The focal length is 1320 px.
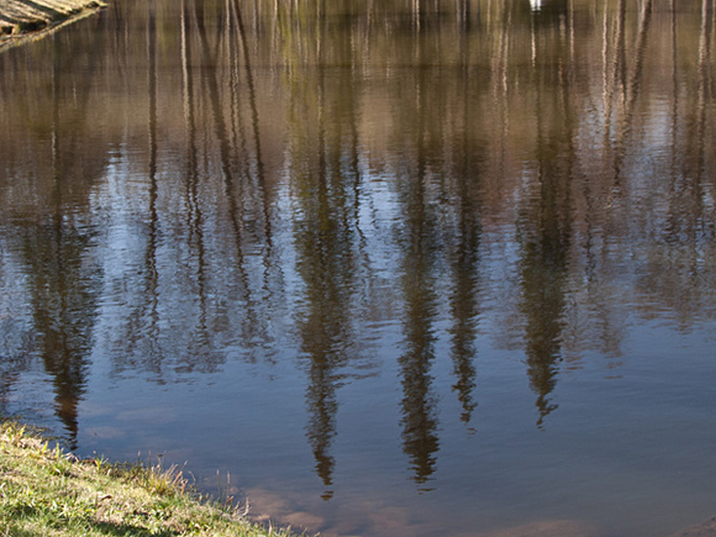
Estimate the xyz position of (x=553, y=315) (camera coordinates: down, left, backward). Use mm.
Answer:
(372, -1567, -10632)

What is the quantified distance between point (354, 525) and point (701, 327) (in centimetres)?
393

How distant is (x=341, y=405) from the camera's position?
918 centimetres

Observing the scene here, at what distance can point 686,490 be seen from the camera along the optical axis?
783 cm

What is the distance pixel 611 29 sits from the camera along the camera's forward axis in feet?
85.6

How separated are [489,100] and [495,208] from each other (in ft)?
19.7

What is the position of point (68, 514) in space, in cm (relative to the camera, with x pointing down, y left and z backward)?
(120, 142, -653)

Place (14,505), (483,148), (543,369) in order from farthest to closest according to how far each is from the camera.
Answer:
(483,148) → (543,369) → (14,505)

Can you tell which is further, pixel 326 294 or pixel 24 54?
pixel 24 54

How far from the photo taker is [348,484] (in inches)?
319

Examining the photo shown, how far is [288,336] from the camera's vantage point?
10.4 metres

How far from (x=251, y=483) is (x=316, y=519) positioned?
64 cm

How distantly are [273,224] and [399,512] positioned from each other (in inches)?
238

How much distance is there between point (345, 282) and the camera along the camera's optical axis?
11.5m

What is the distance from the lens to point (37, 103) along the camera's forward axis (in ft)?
67.2

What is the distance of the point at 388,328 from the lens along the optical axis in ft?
34.4

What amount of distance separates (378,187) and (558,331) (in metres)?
4.66

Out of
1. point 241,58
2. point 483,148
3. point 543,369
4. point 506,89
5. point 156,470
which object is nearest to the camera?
point 156,470

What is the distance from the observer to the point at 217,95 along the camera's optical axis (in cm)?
2067

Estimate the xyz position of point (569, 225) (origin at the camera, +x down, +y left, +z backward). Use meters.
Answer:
(-0.42, -2.06, -12.88)

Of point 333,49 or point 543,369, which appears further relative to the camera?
point 333,49

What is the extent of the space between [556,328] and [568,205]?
3.42 meters

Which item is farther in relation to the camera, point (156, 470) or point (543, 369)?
point (543, 369)
